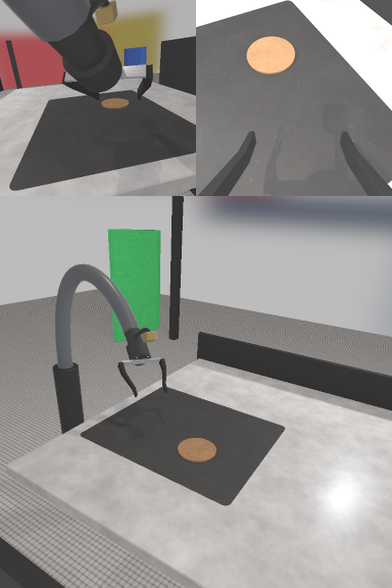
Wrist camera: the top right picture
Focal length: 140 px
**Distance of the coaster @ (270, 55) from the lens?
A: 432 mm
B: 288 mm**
B

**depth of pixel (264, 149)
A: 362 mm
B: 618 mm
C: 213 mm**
C

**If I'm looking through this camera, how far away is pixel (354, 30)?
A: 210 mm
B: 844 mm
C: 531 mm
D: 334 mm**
D

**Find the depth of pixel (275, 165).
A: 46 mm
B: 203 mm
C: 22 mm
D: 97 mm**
B

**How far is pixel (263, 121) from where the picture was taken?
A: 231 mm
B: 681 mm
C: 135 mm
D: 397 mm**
A

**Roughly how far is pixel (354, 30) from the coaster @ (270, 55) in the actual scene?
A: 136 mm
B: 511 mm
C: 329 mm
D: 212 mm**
D

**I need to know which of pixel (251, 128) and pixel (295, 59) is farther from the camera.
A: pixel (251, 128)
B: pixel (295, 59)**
B

